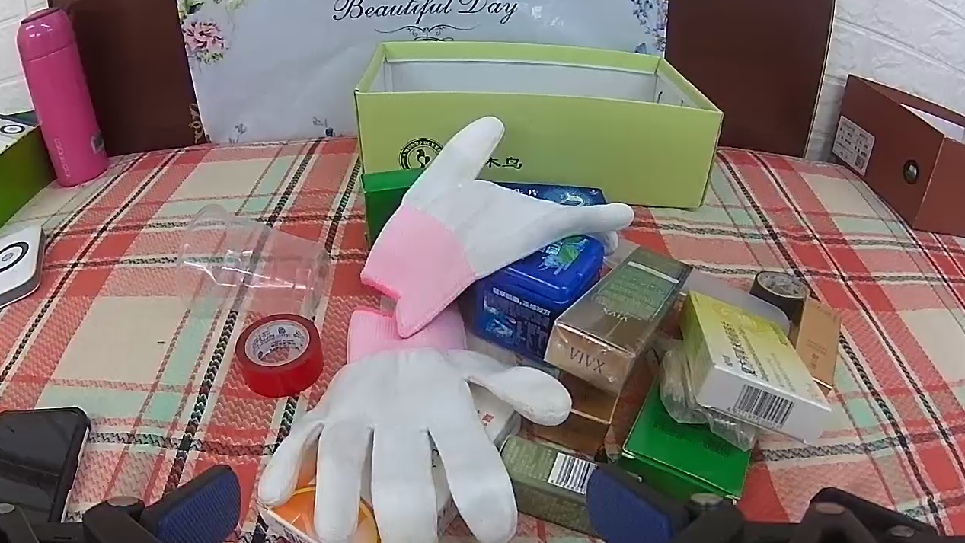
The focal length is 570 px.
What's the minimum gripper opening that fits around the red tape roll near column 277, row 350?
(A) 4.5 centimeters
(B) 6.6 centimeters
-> A
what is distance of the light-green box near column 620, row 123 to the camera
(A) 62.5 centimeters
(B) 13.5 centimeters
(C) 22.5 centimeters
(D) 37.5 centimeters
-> D
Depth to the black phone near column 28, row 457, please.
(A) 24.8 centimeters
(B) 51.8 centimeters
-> A
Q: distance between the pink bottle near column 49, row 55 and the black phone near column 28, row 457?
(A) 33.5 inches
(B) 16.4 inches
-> B
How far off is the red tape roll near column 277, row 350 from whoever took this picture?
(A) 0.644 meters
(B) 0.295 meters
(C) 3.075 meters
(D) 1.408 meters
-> B
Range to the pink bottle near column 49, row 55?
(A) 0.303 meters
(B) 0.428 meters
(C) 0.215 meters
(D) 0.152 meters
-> B
